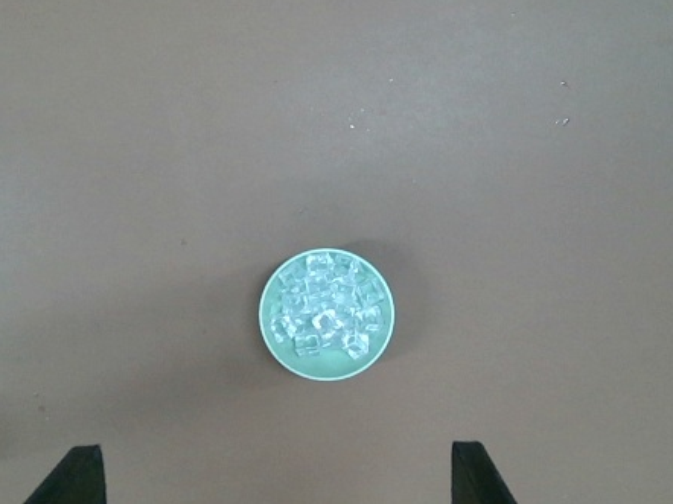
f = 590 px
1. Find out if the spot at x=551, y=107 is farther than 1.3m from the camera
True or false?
false
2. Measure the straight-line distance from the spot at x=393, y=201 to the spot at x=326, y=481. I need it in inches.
approximately 12.7in
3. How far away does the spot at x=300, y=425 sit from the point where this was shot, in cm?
approximately 65.5cm
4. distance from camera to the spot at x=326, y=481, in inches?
approximately 26.1in
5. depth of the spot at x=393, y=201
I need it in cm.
approximately 62.4cm
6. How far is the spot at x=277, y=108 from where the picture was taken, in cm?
approximately 60.9cm
